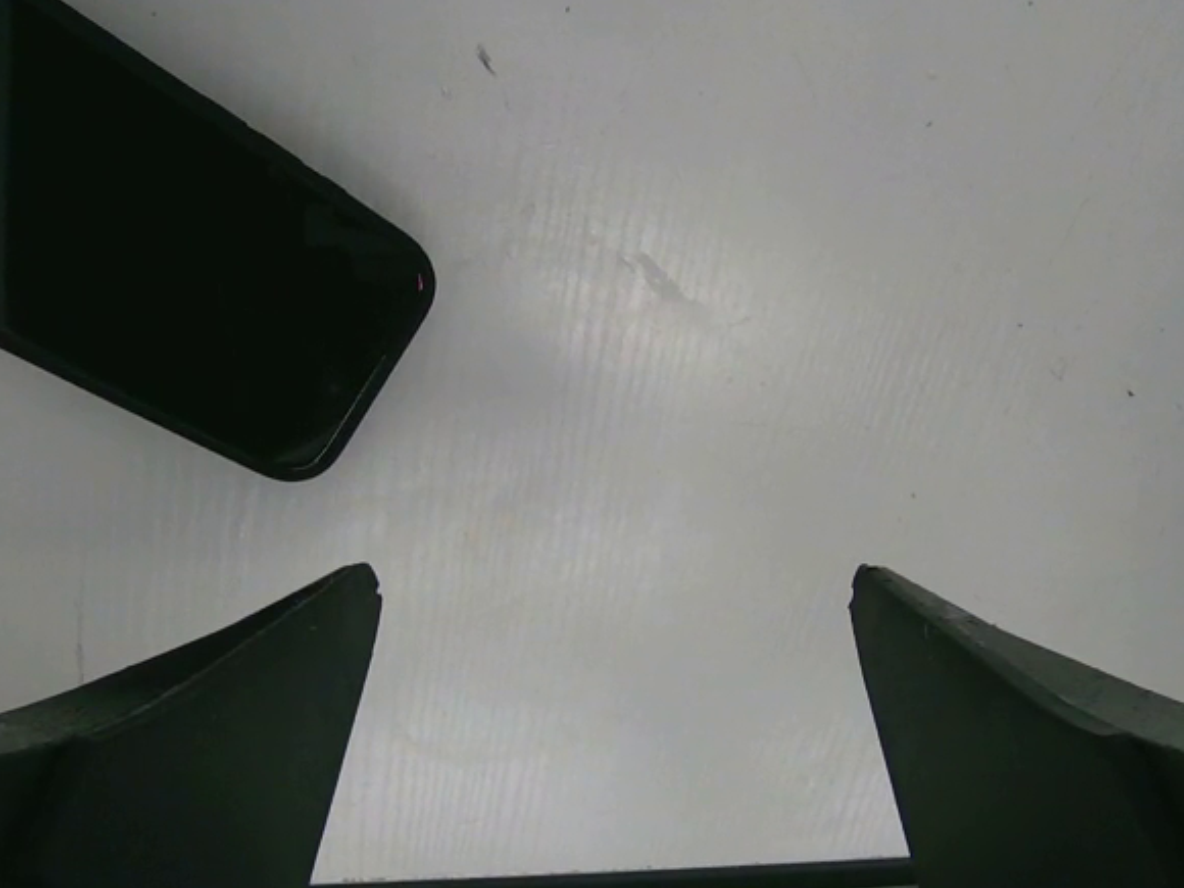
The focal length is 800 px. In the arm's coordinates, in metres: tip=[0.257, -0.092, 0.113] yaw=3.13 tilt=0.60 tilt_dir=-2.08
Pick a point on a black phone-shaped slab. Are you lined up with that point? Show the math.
Black phone-shaped slab: pixel (168, 254)
Where the gripper would land if lowered straight down: (517, 432)
Offset right in the image: about -0.083 m
Offset up in the image: about 0.055 m
Image right, in the arm's axes = (cos(yaw), sin(yaw)) = (cos(3.13), sin(3.13)) = (-1.000, 0.012)
Image up, in the arm's axes = (-sin(yaw), cos(yaw)) = (-0.012, -1.000)
Move = offset right * image right + offset up * image up = -0.083 * (-1.000, 0.012) + 0.055 * (-0.012, -1.000) = (0.082, -0.056) m
Goal = tip + move = (0.257, -0.092) + (0.082, -0.056) = (0.339, -0.148) m
Length of the move = sqrt(0.082^2 + (-0.056)^2) = 0.099 m
Lined up (within 0.02 m)? 0.099 >= 0.02, so no
